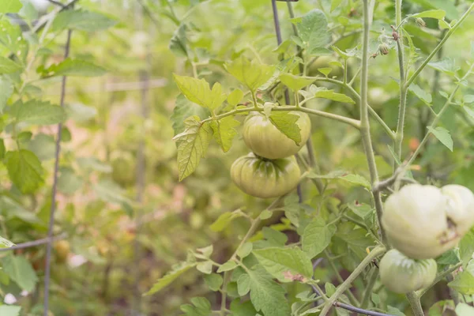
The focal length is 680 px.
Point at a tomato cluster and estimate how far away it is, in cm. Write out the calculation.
Pixel: (268, 157)
Opposite edges: (254, 196), (291, 111)
Apparent span = √((291 - 254)² + (196 - 111)²) = 93 px
Real span ≈ 11.2 cm
Distance = focal length · real span / apparent span = 680 · 11.2 / 93 = 81.9 cm
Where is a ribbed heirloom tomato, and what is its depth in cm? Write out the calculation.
Pixel: (265, 175)
Opposite edges: (231, 174), (299, 177)
Apparent span = √((299 - 231)² + (177 - 174)²) = 68 px
Real span ≈ 8.3 cm
Distance = focal length · real span / apparent span = 680 · 8.3 / 68 = 83.0 cm
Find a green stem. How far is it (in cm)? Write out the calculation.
Pixel: (287, 109)
Opposite edges: (202, 120), (359, 122)
Apparent span = √((359 - 202)² + (122 - 120)²) = 157 px
Real span ≈ 15.2 cm
Distance = focal length · real span / apparent span = 680 · 15.2 / 157 = 65.8 cm
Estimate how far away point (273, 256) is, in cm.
68.6
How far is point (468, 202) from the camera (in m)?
0.577
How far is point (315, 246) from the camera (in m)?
0.742
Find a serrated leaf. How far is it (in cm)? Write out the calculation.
Pixel: (73, 69)
Opposite edges: (39, 69), (104, 69)
Apparent span = 104 - 39 = 65 px
Real span ≈ 8.3 cm
Distance = focal length · real span / apparent span = 680 · 8.3 / 65 = 86.8 cm
